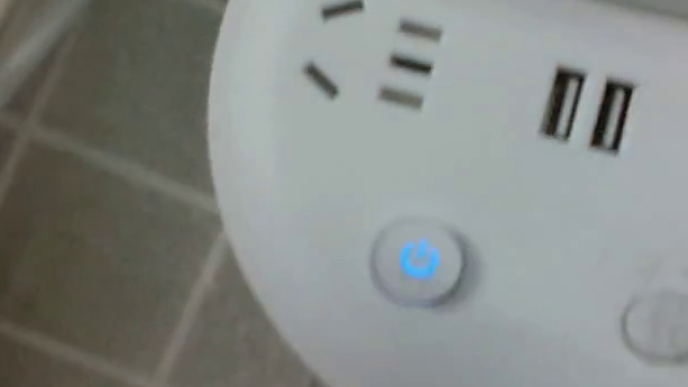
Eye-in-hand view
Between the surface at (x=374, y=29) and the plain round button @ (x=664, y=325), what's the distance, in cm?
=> 7.1 cm
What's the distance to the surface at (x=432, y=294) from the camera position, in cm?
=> 17.2 cm
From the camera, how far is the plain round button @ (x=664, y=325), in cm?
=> 16.9 cm
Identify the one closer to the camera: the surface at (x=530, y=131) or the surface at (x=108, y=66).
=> the surface at (x=530, y=131)
